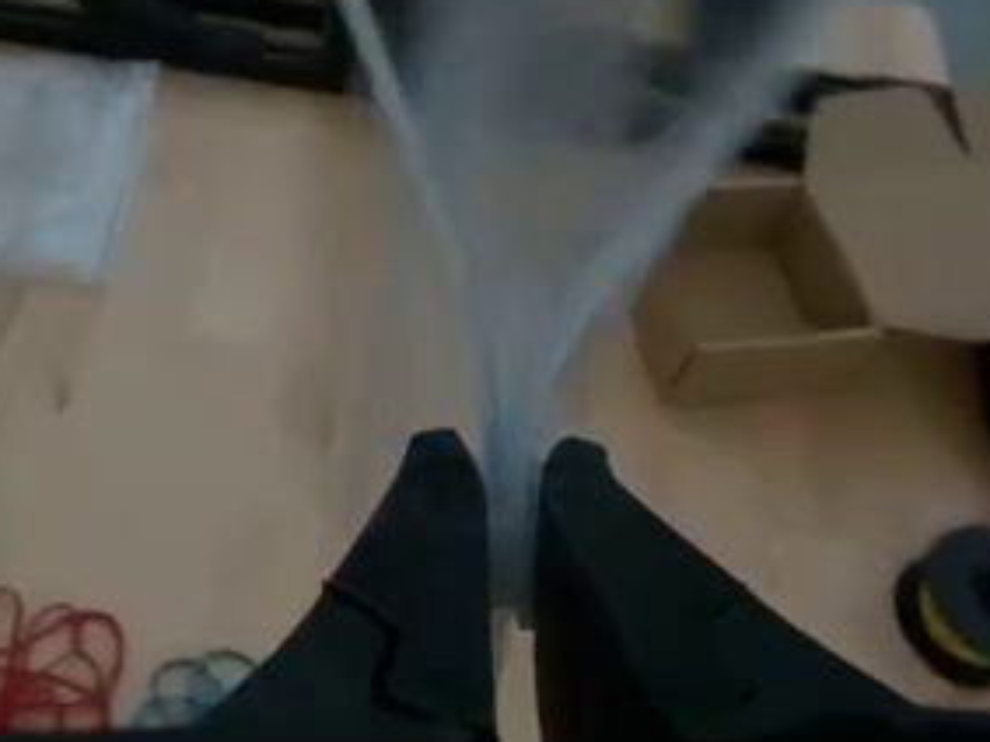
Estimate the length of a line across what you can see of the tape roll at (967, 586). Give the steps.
True span ~ 6.9 cm
Opposite edges: (959, 530), (965, 684)
Span in pixels = sqrt((965 - 959)**2 + (684 - 530)**2) = 154 px
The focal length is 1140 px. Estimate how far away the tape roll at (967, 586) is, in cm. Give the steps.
Depth = focal length * true span / span in pixels = 1140 * 6.9 / 154 = 51.1 cm
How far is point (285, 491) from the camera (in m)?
0.537
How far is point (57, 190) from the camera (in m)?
0.626
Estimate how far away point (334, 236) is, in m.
0.631
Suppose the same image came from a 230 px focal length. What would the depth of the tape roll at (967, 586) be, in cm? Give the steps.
Depth = focal length * true span / span in pixels = 230 * 6.9 / 154 = 10.3 cm
